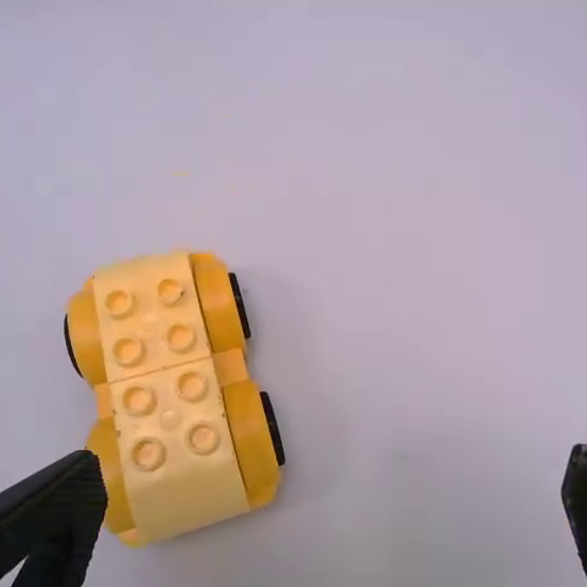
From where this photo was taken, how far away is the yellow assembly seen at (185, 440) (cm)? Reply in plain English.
The camera sees the yellow assembly seen at (185, 440) at a depth of 13.9 centimeters.

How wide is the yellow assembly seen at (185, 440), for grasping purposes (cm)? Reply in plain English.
From the image, the width of the yellow assembly seen at (185, 440) is estimated at 5.1 centimeters.

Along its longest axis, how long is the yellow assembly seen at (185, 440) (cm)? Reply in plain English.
The object referred to as the yellow assembly seen at (185, 440) is roughly 8.9 centimeters long.

